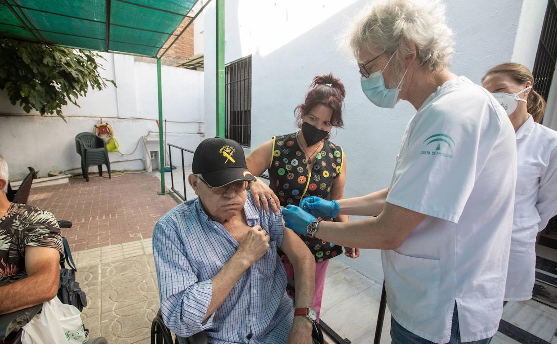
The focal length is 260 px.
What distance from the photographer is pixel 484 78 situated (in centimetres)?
162

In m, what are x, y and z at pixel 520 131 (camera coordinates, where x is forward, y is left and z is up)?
(1.49, -1.38, 0.23)

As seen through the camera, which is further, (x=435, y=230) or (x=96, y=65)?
(x=96, y=65)

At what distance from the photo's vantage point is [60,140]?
693 centimetres

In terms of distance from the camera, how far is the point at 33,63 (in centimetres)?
453

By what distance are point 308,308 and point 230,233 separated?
53 cm

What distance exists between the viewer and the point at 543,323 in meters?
2.19

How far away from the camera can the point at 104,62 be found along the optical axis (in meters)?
7.51

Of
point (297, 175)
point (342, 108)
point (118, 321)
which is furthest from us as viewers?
point (342, 108)

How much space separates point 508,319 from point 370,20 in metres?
2.78

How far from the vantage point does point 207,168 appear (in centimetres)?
124

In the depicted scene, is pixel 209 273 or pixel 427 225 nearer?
pixel 427 225

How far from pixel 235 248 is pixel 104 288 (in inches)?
82.6

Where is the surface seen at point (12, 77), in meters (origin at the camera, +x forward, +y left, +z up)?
(4.72, 4.84, 1.72)

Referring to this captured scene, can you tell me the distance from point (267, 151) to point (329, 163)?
0.40m

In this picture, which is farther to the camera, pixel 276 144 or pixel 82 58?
pixel 82 58

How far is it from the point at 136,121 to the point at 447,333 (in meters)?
9.08

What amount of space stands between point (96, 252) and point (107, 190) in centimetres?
326

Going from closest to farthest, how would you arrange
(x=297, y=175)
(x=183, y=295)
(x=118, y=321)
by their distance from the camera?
(x=183, y=295)
(x=297, y=175)
(x=118, y=321)

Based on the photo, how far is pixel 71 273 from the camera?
1519 millimetres

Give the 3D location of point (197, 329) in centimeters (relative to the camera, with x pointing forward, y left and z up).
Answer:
(104, 32, -63)

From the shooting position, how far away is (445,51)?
869 millimetres

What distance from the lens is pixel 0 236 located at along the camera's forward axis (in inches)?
49.3
